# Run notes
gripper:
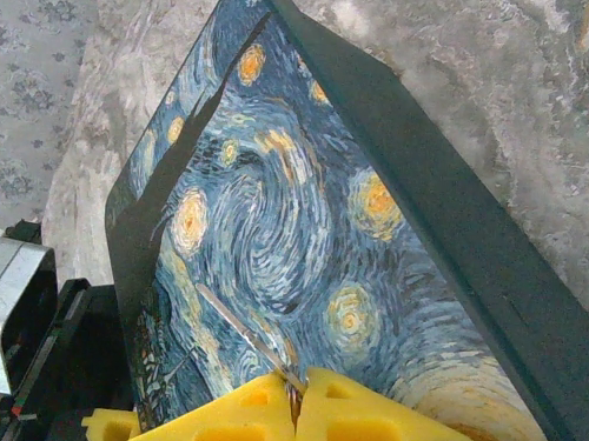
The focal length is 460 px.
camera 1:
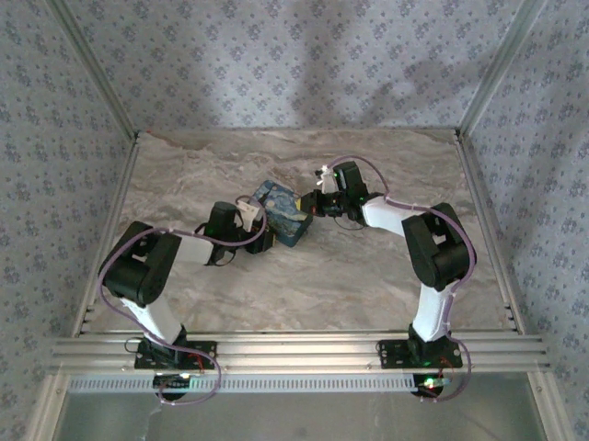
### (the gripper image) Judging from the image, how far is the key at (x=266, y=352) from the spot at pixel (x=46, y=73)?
23.8 inches

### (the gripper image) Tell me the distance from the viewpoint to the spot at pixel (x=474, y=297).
3.2 inches

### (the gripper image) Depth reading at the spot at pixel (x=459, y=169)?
5.8 inches

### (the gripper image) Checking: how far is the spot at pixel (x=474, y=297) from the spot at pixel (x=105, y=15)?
21.3 inches

